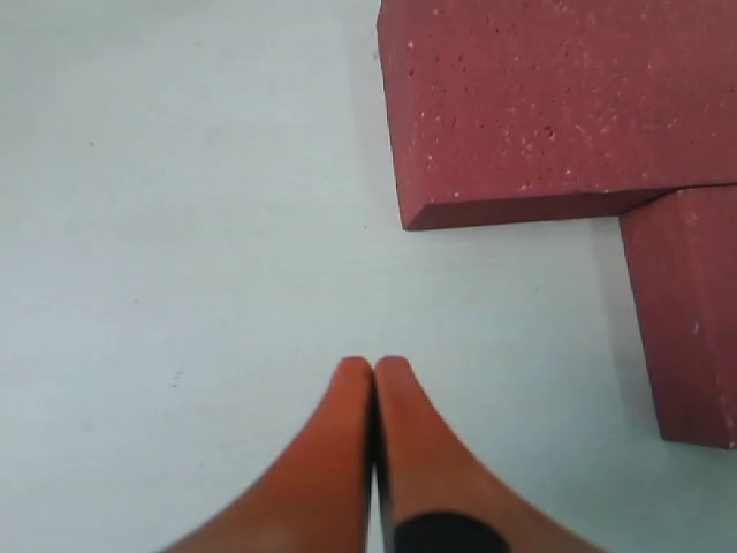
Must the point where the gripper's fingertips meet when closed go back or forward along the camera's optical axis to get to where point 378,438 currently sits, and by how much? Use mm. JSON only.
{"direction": "back", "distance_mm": 20}

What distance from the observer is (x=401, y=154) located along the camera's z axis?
29.1 centimetres

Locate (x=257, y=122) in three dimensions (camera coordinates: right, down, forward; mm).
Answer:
(-58, -68, 302)

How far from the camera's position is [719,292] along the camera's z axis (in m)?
0.268

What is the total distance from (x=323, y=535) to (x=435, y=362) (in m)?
0.235

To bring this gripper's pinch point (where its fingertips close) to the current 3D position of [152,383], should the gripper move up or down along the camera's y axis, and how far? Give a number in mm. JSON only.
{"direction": "down", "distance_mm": 30}

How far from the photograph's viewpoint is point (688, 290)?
0.273 m

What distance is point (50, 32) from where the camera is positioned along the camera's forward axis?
294mm

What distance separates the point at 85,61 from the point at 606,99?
0.263 meters

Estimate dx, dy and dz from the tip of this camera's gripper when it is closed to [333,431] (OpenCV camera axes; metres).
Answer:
(-0.007, -0.005, -0.034)

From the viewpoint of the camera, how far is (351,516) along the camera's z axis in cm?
6.5

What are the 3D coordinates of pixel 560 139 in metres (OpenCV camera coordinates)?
(0.092, -0.053, 0.272)

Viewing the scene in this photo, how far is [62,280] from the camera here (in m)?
0.270

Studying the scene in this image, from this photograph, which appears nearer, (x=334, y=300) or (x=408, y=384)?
(x=408, y=384)

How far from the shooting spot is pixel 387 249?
0.299m

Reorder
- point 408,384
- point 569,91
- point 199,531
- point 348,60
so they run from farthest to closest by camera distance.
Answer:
1. point 348,60
2. point 569,91
3. point 408,384
4. point 199,531

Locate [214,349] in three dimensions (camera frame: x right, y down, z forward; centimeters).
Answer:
(-7.3, 4.8, 27.5)

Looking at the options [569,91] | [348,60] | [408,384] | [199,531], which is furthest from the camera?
[348,60]

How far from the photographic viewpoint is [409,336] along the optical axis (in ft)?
0.955

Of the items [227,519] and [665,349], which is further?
[665,349]

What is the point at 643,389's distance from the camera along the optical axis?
1.000ft

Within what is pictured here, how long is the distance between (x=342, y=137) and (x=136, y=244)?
0.119 meters

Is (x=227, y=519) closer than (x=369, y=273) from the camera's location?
Yes

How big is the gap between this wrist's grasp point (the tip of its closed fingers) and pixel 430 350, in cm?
17.6

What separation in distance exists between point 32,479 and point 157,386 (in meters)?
0.063

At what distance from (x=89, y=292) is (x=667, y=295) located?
0.283m

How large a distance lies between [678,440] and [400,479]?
0.270m
